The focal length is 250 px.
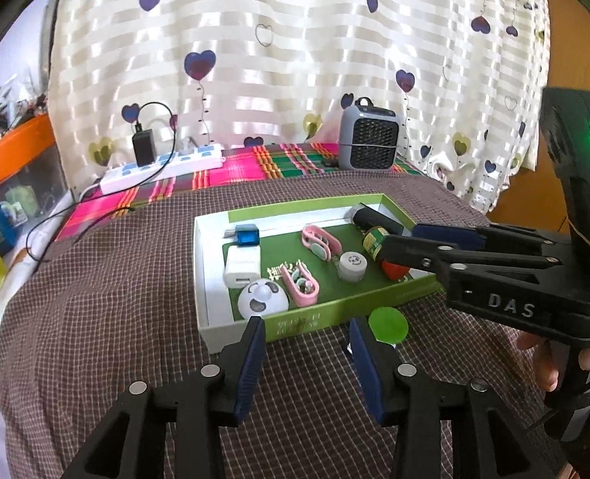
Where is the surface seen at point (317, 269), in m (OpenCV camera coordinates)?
(0.022, 0.030, 0.246)

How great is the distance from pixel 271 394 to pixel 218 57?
52.8 centimetres

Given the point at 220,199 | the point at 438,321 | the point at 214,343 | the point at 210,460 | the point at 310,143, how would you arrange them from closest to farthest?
the point at 210,460 → the point at 214,343 → the point at 438,321 → the point at 220,199 → the point at 310,143

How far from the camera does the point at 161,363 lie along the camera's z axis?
0.521 feet

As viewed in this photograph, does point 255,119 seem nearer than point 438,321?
No

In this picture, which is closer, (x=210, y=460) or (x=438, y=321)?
(x=210, y=460)

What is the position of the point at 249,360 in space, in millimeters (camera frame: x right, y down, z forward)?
(-17, 44, 83)

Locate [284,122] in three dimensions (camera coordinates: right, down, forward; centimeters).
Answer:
(-2.7, -26.7, 52.3)

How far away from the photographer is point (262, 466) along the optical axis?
10.8 centimetres

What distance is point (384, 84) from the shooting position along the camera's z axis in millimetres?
510

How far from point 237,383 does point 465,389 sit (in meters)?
0.076

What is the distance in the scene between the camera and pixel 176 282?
0.227m

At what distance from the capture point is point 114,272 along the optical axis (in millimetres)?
229

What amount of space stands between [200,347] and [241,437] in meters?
0.079

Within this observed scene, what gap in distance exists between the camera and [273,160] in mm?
478

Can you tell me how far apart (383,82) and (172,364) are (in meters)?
0.679

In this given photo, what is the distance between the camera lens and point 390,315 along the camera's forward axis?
177 mm

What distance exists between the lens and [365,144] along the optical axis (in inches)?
16.00

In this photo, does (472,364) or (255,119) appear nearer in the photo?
(472,364)

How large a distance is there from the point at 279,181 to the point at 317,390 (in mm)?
319

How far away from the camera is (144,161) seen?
39.5 cm

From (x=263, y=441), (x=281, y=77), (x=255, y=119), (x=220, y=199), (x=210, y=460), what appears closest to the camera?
(x=210, y=460)

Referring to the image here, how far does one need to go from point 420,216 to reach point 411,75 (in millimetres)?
433
